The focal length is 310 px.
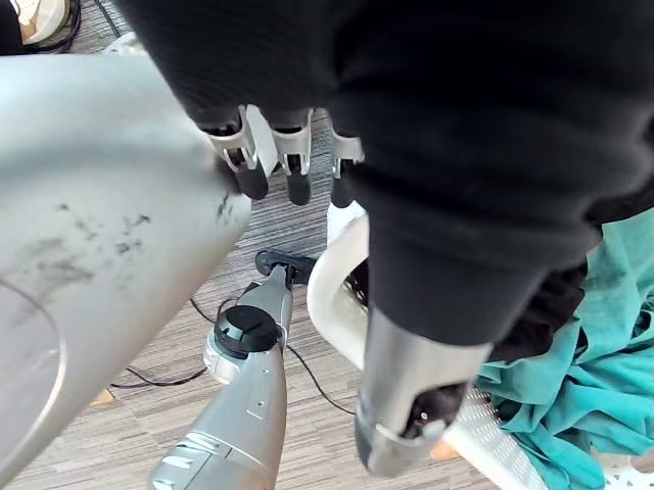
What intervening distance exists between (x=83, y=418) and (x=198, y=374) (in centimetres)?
39.3

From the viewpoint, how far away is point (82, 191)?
91mm

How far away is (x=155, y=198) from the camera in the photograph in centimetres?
10.6

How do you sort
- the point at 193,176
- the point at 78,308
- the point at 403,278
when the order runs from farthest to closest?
the point at 193,176, the point at 78,308, the point at 403,278

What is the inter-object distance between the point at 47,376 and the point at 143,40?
3.32 inches

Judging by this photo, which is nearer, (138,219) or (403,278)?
(403,278)

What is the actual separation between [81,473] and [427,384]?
143.5 centimetres

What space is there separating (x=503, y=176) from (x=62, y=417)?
0.124 meters

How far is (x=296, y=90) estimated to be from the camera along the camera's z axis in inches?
2.36

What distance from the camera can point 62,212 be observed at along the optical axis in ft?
0.283

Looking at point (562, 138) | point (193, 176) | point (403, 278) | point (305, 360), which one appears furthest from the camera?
point (305, 360)

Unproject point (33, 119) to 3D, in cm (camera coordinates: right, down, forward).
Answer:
(-9.4, -4.2, 9.5)

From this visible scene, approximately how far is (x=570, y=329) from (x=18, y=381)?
1.020 feet

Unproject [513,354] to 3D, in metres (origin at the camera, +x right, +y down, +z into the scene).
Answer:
(0.135, 0.075, 0.231)

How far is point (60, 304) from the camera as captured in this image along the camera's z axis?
3.22 inches

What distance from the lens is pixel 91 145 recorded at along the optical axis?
99mm

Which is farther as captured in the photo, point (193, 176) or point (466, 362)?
point (193, 176)

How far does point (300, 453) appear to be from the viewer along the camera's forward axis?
39.32 inches

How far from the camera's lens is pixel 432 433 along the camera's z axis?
0.266ft

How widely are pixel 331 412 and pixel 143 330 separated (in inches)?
36.78

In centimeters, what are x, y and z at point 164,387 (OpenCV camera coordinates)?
(-47.3, 36.6, 85.6)

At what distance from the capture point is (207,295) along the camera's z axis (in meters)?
0.737

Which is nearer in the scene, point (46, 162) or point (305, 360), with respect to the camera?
point (46, 162)
